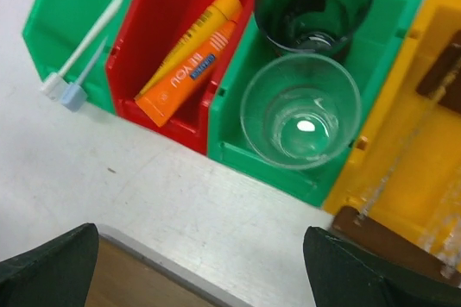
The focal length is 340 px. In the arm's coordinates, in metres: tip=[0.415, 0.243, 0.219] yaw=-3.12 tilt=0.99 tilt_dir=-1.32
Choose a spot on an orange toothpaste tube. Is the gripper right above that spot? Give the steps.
Orange toothpaste tube: at (162, 99)
Where the gripper would land: (268, 225)
Error right in the image ≈ -0.099 m
Error up in the image ≈ 0.128 m
Image right, in the arm's axes = (cos(yaw), sin(yaw)) = (cos(-3.12), sin(-3.12)) = (-1.000, -0.022)
Image up, in the arm's axes = (-sin(yaw), cos(yaw)) = (0.022, -1.000)
Move = error right * image right + error up * image up = -0.099 * (-1.000, -0.022) + 0.128 * (0.022, -1.000) = (0.102, -0.126) m
Target = tip + move = (0.415, 0.243) + (0.102, -0.126) = (0.517, 0.117) m
Distance to move = sqrt(0.102^2 + (-0.126)^2) = 0.162 m
Lined up (within 0.02 m)? 0.162 >= 0.02, so no
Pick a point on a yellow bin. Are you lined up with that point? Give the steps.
Yellow bin: at (408, 205)
Where the gripper would land: (268, 225)
Error right in the image ≈ 0.129 m
Error up in the image ≈ 0.020 m
Image right, in the arm's axes = (cos(yaw), sin(yaw)) = (cos(-3.12), sin(-3.12)) = (-1.000, -0.022)
Image up, in the arm's axes = (-sin(yaw), cos(yaw)) = (0.022, -1.000)
Move = error right * image right + error up * image up = 0.129 * (-1.000, -0.022) + 0.020 * (0.022, -1.000) = (-0.129, -0.023) m
Target = tip + move = (0.415, 0.243) + (-0.129, -0.023) = (0.286, 0.220) m
Distance to move = sqrt((-0.129)^2 + (-0.023)^2) = 0.131 m
Lined up (within 0.02 m)? 0.131 >= 0.02, so no
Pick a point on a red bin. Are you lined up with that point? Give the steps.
Red bin: at (162, 11)
Where the gripper would land: (268, 225)
Error right in the image ≈ -0.101 m
Error up in the image ≈ 0.224 m
Image right, in the arm's axes = (cos(yaw), sin(yaw)) = (cos(-3.12), sin(-3.12)) = (-1.000, -0.022)
Image up, in the arm's axes = (-sin(yaw), cos(yaw)) = (0.022, -1.000)
Move = error right * image right + error up * image up = -0.101 * (-1.000, -0.022) + 0.224 * (0.022, -1.000) = (0.106, -0.222) m
Target = tip + move = (0.415, 0.243) + (0.106, -0.222) = (0.521, 0.021) m
Distance to move = sqrt(0.106^2 + (-0.222)^2) = 0.246 m
Lined up (within 0.02 m)? 0.246 >= 0.02, so no
